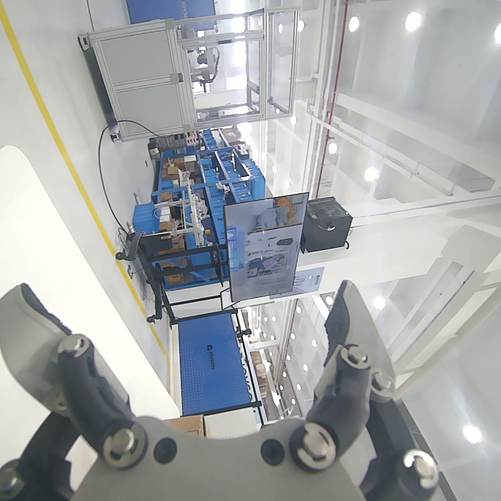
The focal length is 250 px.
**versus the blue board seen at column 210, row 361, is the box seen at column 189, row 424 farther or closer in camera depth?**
closer

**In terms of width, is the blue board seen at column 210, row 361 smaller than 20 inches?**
no

